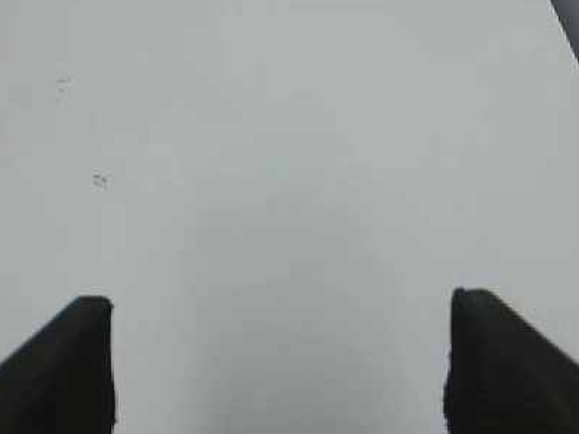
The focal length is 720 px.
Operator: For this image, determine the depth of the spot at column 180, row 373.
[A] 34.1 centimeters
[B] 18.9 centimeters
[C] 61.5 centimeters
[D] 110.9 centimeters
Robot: A
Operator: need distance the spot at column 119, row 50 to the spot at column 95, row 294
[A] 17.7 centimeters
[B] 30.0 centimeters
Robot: A
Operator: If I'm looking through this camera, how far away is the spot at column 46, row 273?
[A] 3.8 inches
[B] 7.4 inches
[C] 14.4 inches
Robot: C
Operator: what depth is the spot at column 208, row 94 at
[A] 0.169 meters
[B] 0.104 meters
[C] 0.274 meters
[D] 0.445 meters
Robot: D
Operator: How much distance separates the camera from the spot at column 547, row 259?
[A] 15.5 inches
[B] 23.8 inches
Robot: A
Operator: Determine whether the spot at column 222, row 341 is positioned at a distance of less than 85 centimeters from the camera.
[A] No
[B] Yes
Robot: B
